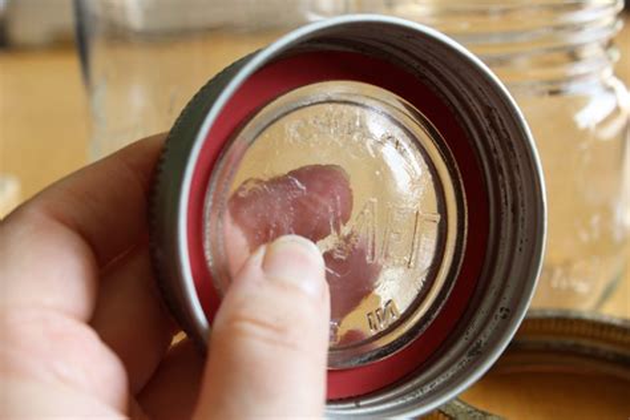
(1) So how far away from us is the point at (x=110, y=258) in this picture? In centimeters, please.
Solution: 30.2 centimetres
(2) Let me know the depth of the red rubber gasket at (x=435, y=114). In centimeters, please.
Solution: 30.0 centimetres
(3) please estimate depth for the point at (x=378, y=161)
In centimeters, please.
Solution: 29.4 centimetres
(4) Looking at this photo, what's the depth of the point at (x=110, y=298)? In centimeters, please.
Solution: 29.4 centimetres
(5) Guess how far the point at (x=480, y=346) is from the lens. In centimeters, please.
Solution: 29.1 centimetres
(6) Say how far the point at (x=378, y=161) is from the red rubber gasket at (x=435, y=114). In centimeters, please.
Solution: 1.6 centimetres
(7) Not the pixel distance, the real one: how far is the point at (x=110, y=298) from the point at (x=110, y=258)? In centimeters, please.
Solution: 1.2 centimetres
